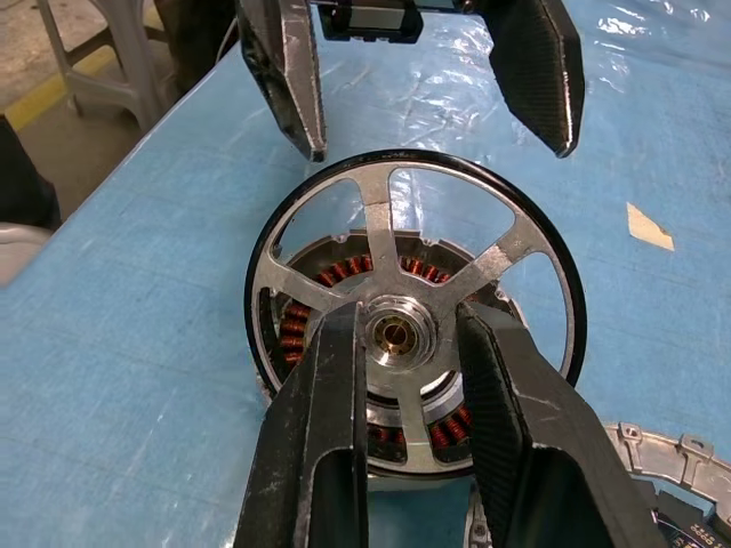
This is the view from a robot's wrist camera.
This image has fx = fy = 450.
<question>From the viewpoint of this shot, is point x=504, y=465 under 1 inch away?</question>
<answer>no</answer>
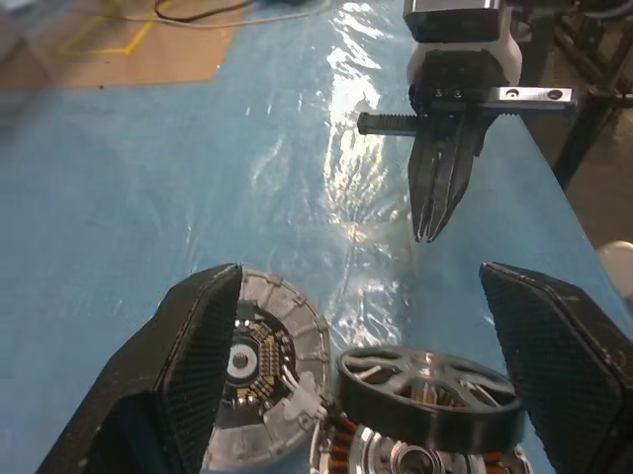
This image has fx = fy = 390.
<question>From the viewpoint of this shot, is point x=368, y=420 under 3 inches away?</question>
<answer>no</answer>
